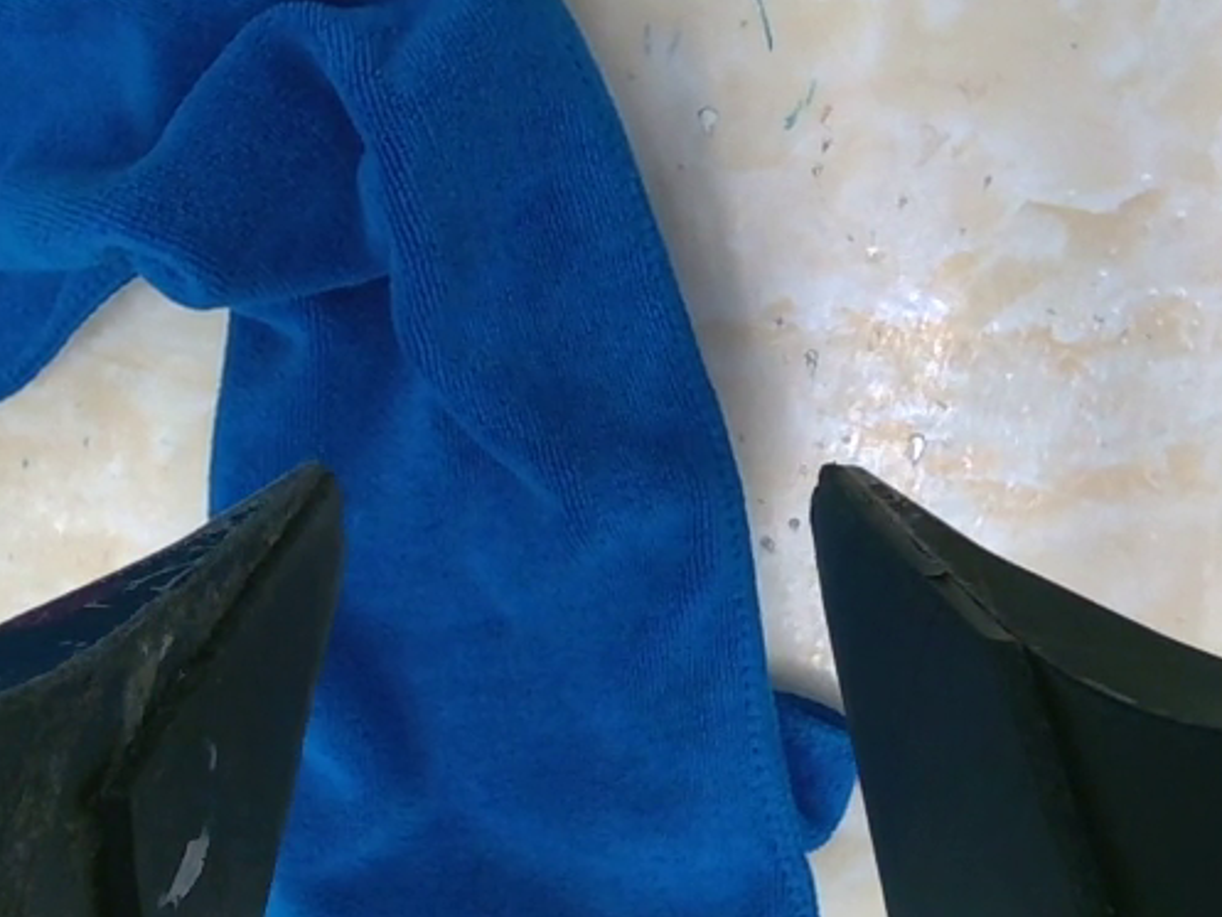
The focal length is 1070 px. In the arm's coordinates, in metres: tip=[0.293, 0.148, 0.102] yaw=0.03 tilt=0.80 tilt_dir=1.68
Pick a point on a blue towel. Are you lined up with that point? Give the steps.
Blue towel: pixel (20, 47)
Where the gripper would land if lowered vertically: (614, 416)
Offset right in the picture ≈ -0.121 m
Offset up in the picture ≈ 0.075 m
Picture right, in the arm's axes = (cos(yaw), sin(yaw)) = (cos(0.03), sin(0.03)) = (1.000, 0.030)
Picture up, in the arm's axes = (-sin(yaw), cos(yaw)) = (-0.030, 1.000)
Move = offset right × picture right + offset up × picture up = -0.121 × (1.000, 0.030) + 0.075 × (-0.030, 1.000) = (-0.123, 0.071) m
Goal = tip + move = (0.293, 0.148) + (-0.123, 0.071) = (0.170, 0.219) m
Distance to move = √((-0.123)² + 0.071²) = 0.142 m
Lined up (within 0.02 m)? 0.142 ≥ 0.02, so no
